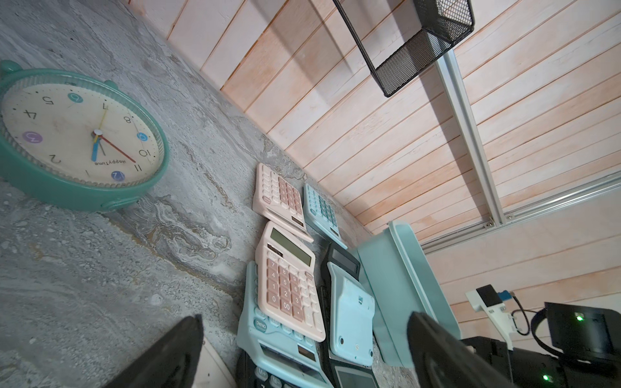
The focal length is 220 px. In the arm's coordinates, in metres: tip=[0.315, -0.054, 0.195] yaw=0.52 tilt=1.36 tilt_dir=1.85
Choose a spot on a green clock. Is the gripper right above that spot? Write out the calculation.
Green clock: at (85, 144)
Spot straight below the gripper: (143, 374)
Gap right in the picture ≈ -0.129 m
Gap up in the picture ≈ 0.133 m
Picture right, in the arm's axes = (cos(yaw), sin(yaw)) = (cos(0.52), sin(0.52)) = (0.868, 0.497)
Picture up, in the arm's axes = (-sin(yaw), cos(yaw)) = (-0.497, 0.868)
Move = gap right * picture right + gap up * picture up = -0.129 * (0.868, 0.497) + 0.133 * (-0.497, 0.868) = (-0.178, 0.051) m
New position = tip + move = (0.315, -0.054) + (-0.178, 0.051) = (0.137, -0.003) m
Distance to move = sqrt((-0.178)^2 + 0.051^2) = 0.185 m
Lined up (within 0.02 m)? 0.185 >= 0.02, so no
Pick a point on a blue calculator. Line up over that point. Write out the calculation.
Blue calculator: at (283, 354)
Spot straight below the gripper: (143, 374)
Gap right in the picture ≈ 0.112 m
Gap up in the picture ≈ 0.022 m
Picture right, in the arm's axes = (cos(yaw), sin(yaw)) = (cos(0.52), sin(0.52)) = (0.868, 0.497)
Picture up, in the arm's axes = (-sin(yaw), cos(yaw)) = (-0.497, 0.868)
Move = gap right * picture right + gap up * picture up = 0.112 * (0.868, 0.497) + 0.022 * (-0.497, 0.868) = (0.086, 0.075) m
New position = tip + move = (0.315, -0.054) + (0.086, 0.075) = (0.401, 0.021) m
Distance to move = sqrt(0.086^2 + 0.075^2) = 0.114 m
Already lined up (within 0.02 m)? 0.114 >= 0.02, so no
